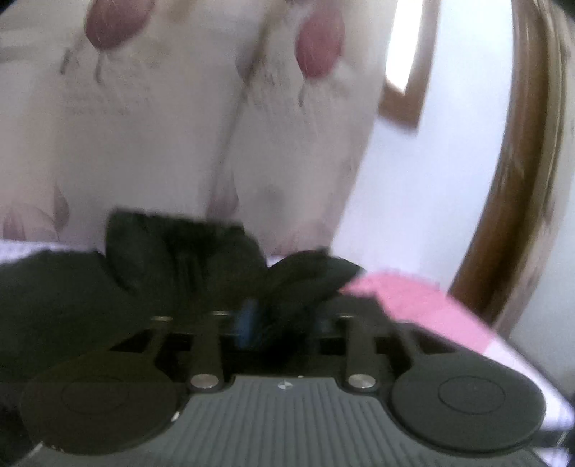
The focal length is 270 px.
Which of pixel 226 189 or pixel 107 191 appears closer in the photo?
pixel 107 191

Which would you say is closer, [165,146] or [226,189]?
[165,146]

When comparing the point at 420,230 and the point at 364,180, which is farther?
the point at 420,230

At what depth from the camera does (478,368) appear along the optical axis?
0.054 m

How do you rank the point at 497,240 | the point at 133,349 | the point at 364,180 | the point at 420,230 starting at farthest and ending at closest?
the point at 497,240, the point at 420,230, the point at 364,180, the point at 133,349

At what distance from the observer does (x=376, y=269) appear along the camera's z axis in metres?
0.590

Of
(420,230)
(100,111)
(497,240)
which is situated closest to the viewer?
(100,111)

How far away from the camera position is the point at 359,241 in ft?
1.753

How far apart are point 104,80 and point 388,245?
1.968 feet

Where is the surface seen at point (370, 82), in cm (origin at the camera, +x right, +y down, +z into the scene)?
(13.8, -25.9, 36.9)

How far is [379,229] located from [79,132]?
55.0cm

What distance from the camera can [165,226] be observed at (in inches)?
12.81

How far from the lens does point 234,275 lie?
0.325 metres

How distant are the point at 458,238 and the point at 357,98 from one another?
586 millimetres

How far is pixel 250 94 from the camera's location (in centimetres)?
29.5

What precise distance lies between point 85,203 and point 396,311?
1.644 feet

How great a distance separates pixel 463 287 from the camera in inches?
34.09

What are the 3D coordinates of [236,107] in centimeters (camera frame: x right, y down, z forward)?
(-6.5, -17.5, 31.8)

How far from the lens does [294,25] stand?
0.248 m

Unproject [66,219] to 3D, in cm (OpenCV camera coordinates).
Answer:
(-30.0, -3.0, 27.7)

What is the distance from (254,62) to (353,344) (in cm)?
33.0

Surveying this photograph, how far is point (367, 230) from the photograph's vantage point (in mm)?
530

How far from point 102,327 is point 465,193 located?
0.843 metres
